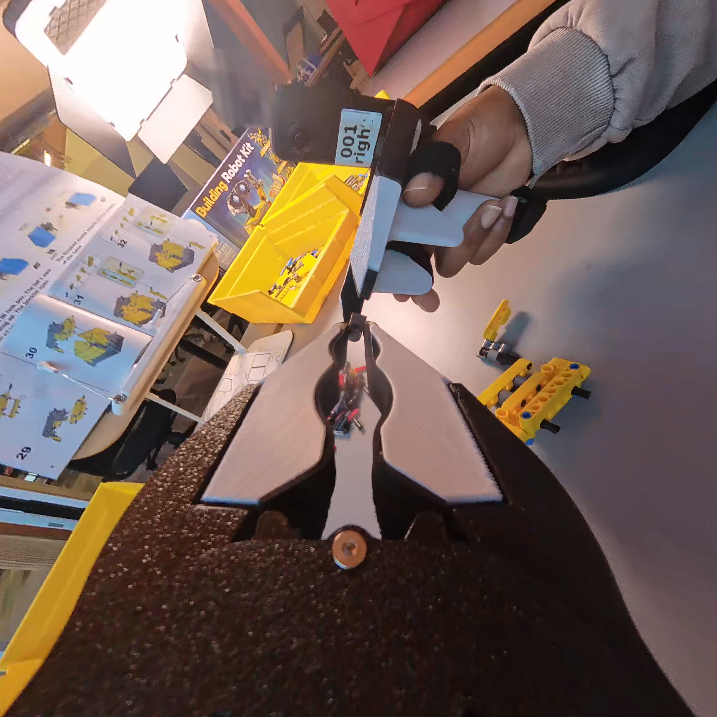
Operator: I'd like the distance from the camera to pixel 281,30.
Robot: About 3.467 meters.
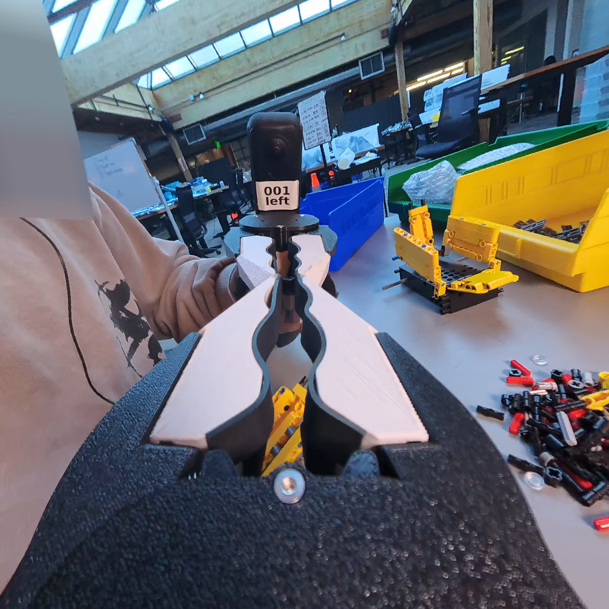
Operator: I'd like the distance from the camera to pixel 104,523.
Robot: About 0.049 meters.
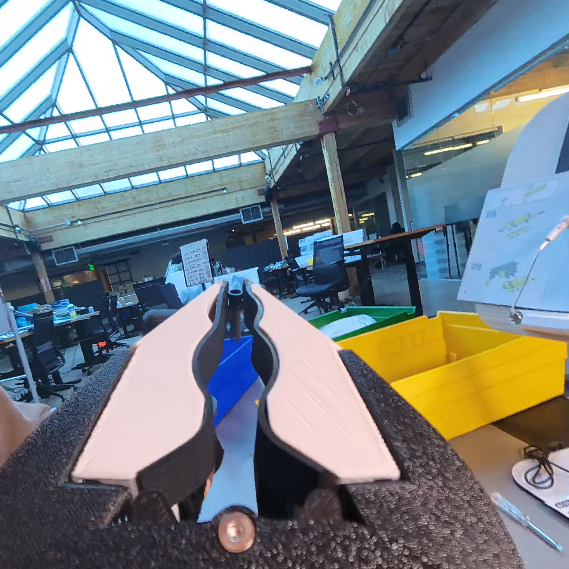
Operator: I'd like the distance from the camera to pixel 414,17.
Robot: About 4.515 meters.
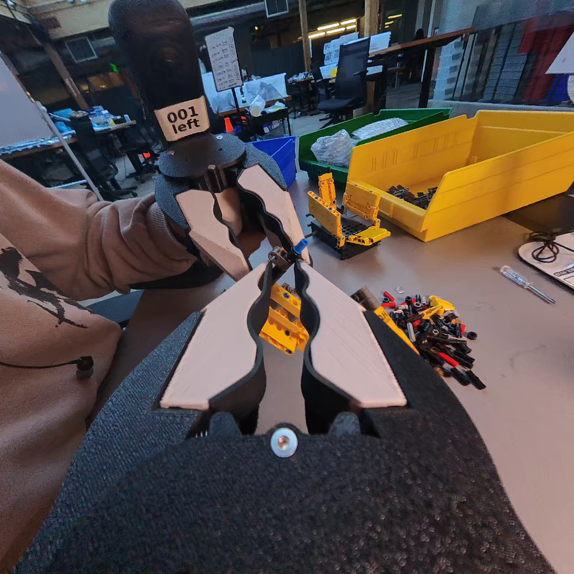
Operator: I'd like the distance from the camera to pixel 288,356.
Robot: About 0.252 meters.
